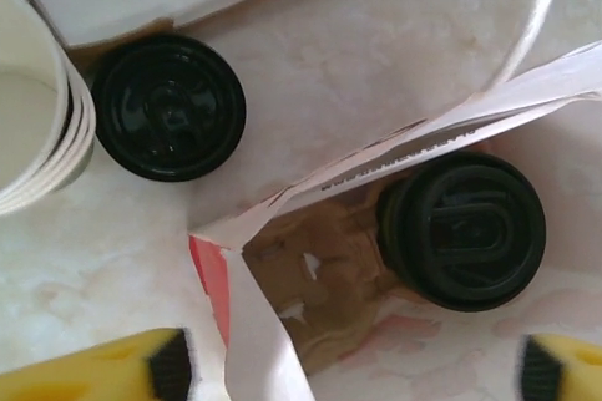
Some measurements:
Which is safer from a crop that removes the top part of the photo, the takeout coffee or the stacked cups?
The takeout coffee.
A crop window is centered on the takeout coffee. To re-center it on the stacked cups, which way should it slide, left or right?
Left.
An instruction says 'move ___ from the takeout coffee to reach the stacked cups' in the camera's view. Which word would make it wrong, right or left?
Right.
